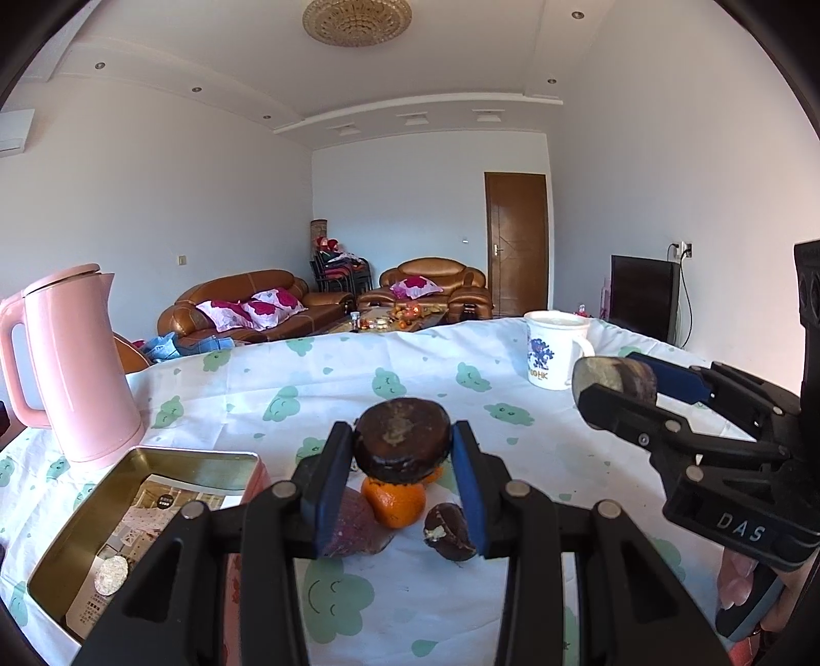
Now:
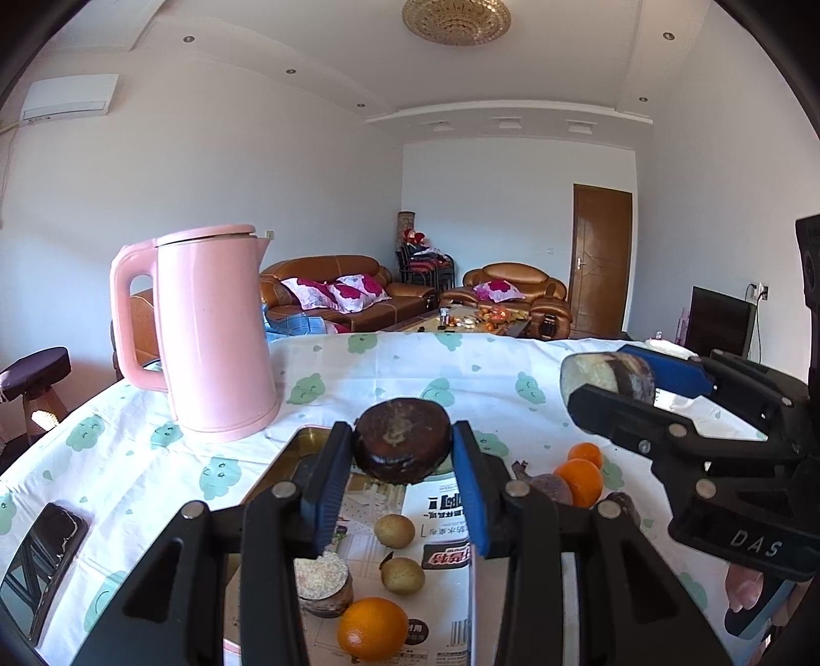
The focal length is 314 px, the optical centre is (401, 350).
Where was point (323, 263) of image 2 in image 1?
[236, 282]
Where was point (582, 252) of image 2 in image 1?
[498, 238]
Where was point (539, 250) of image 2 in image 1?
[454, 242]
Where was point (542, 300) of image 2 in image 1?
[461, 290]
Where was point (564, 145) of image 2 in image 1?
[473, 136]
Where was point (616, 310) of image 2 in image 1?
[539, 290]
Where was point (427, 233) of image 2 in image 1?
[340, 238]
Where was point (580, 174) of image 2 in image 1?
[491, 162]
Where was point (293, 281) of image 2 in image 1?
[207, 304]
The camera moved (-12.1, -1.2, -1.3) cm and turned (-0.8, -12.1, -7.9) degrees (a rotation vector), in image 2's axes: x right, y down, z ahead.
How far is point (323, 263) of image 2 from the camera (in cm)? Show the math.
In image 1: (236, 282)
Lens distortion: too large to triangulate
Depth by eye ≈ 301.4 cm
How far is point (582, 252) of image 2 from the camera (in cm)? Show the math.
In image 1: (498, 238)
Lens distortion: too large to triangulate
Depth by eye ≈ 358.3 cm
